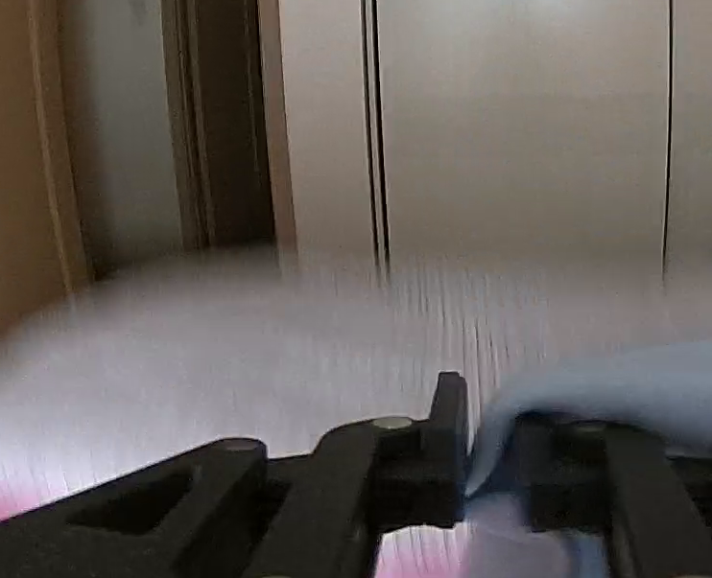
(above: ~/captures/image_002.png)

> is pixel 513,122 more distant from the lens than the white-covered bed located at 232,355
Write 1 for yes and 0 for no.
1
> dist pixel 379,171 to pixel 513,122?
About 0.39 meters
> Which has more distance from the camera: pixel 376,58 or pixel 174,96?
Pixel 174,96
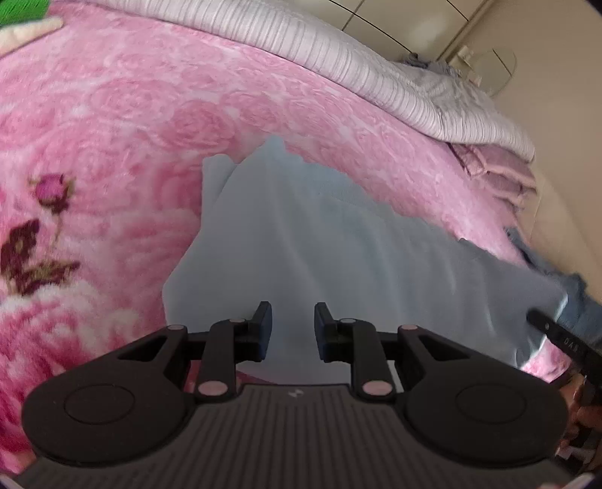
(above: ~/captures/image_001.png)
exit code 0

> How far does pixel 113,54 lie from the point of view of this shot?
About 0.30 meters
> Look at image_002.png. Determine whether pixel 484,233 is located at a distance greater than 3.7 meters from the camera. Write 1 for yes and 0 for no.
0
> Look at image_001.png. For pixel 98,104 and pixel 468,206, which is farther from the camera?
Pixel 468,206
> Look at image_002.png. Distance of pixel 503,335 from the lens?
About 1.03 meters
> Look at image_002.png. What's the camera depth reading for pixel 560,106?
About 1.82 meters
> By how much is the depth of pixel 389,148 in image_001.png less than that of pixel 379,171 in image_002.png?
1.38 meters
